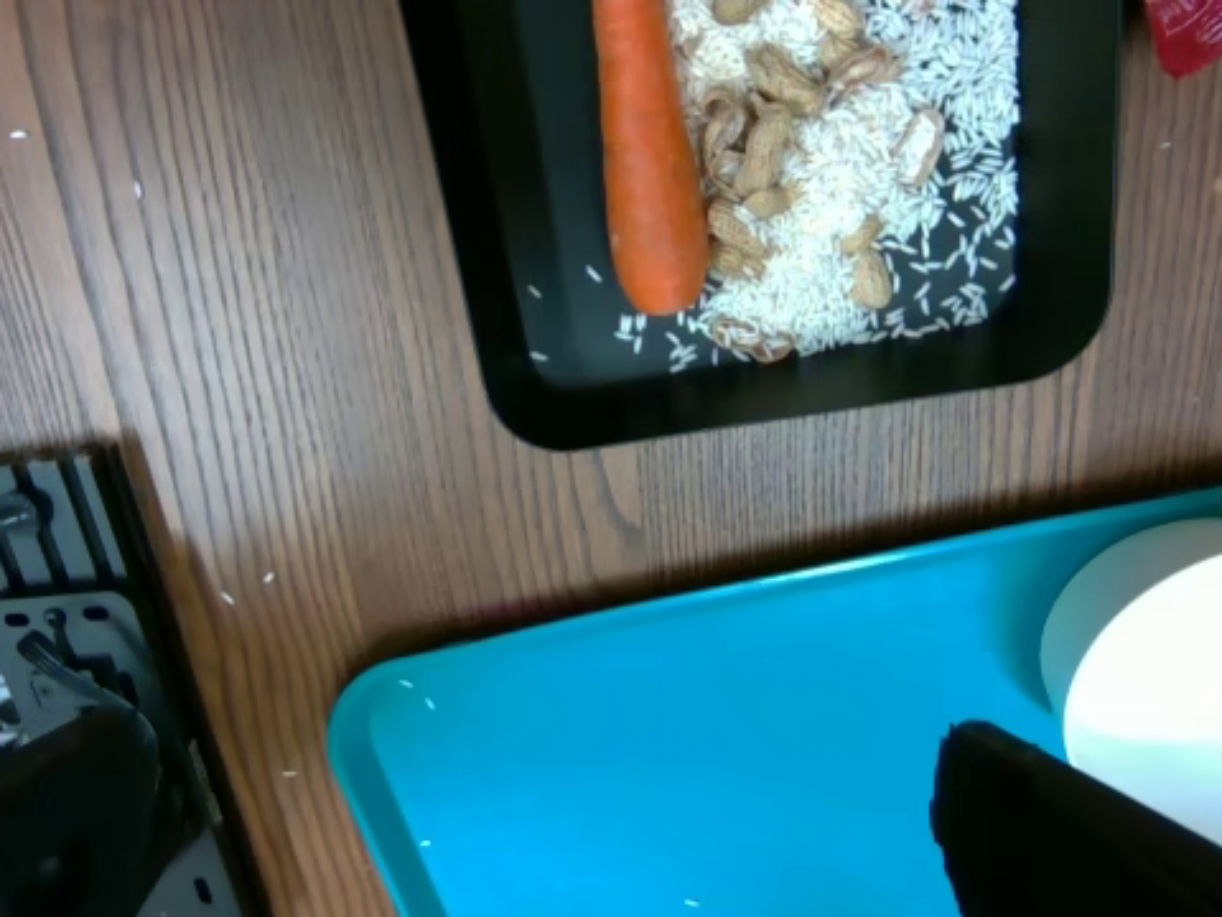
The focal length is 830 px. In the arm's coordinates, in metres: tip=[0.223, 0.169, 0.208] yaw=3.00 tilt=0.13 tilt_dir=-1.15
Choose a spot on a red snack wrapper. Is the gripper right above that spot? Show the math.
Red snack wrapper: pixel (1185, 42)
Going straight down, the gripper lands at: (586, 352)
Gap right in the image ≈ 0.160 m
Gap up in the image ≈ 0.097 m
Image right, in the arm's axes = (cos(yaw), sin(yaw)) = (cos(3.00), sin(3.00)) = (-0.990, 0.141)
Image up, in the arm's axes = (-sin(yaw), cos(yaw)) = (-0.141, -0.990)
Move = gap right * image right + gap up * image up = 0.160 * (-0.990, 0.141) + 0.097 * (-0.141, -0.990) = (-0.172, -0.073) m
Target = tip + move = (0.223, 0.169) + (-0.172, -0.073) = (0.051, 0.096) m
Length of the move = sqrt((-0.172)^2 + (-0.073)^2) = 0.187 m
Lined up (within 0.02 m)? 0.187 >= 0.02, so no
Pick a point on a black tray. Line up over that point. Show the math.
Black tray: pixel (505, 64)
Going straight down, the gripper lands at: (586, 352)
Gap right in the image ≈ -0.029 m
Gap up in the image ≈ 0.094 m
Image right, in the arm's axes = (cos(yaw), sin(yaw)) = (cos(3.00), sin(3.00)) = (-0.990, 0.141)
Image up, in the arm's axes = (-sin(yaw), cos(yaw)) = (-0.141, -0.990)
Move = gap right * image right + gap up * image up = -0.029 * (-0.990, 0.141) + 0.094 * (-0.141, -0.990) = (0.015, -0.097) m
Target = tip + move = (0.223, 0.169) + (0.015, -0.097) = (0.238, 0.072) m
Length of the move = sqrt(0.015^2 + (-0.097)^2) = 0.098 m
Already lined up (within 0.02 m)? 0.098 >= 0.02, so no
